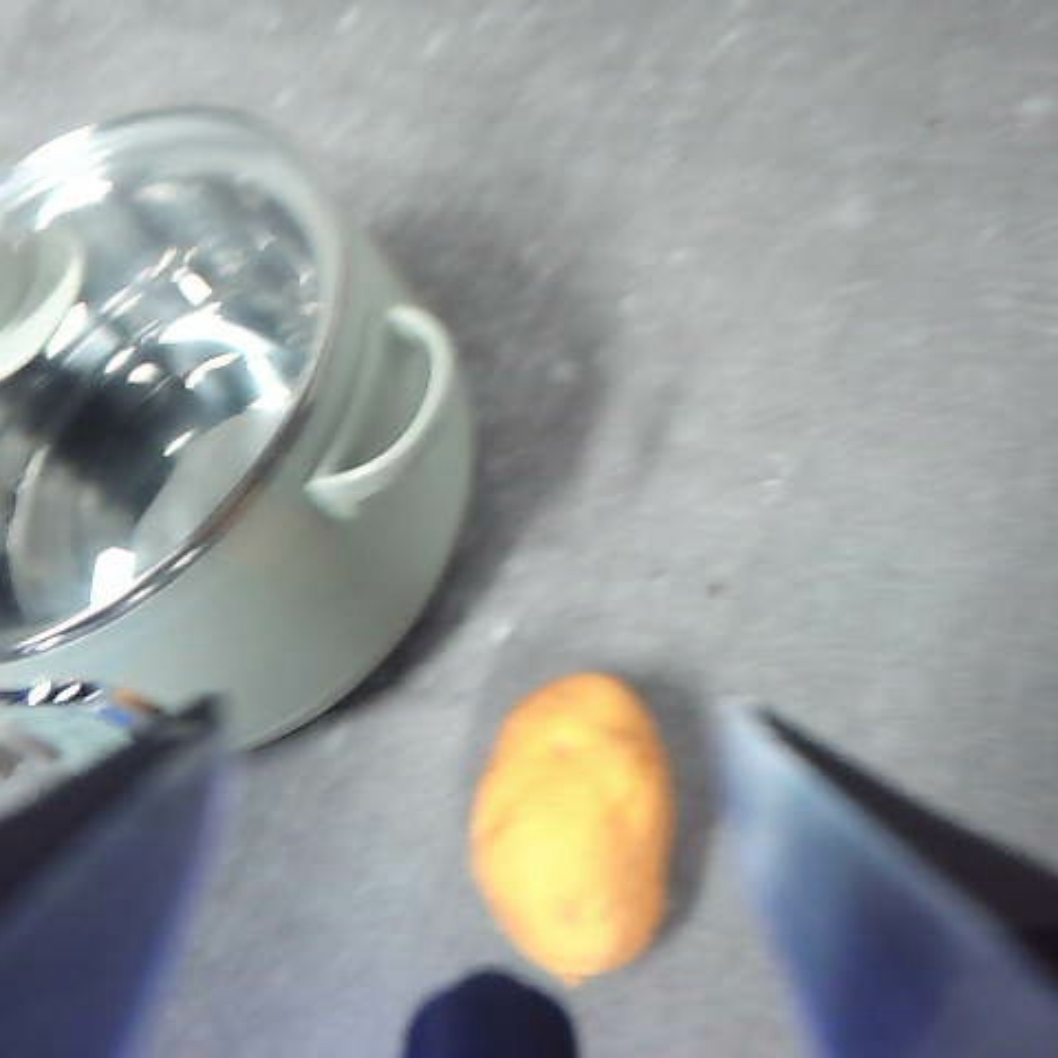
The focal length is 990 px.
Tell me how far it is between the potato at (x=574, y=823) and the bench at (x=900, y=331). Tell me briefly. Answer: Approximately 0.240 metres.
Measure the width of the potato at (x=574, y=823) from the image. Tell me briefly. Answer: Approximately 0.066 metres.
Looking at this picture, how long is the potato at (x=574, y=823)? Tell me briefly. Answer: Maybe 0.096 metres.
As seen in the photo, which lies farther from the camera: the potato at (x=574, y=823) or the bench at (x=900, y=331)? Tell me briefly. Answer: The bench, it's more distant.
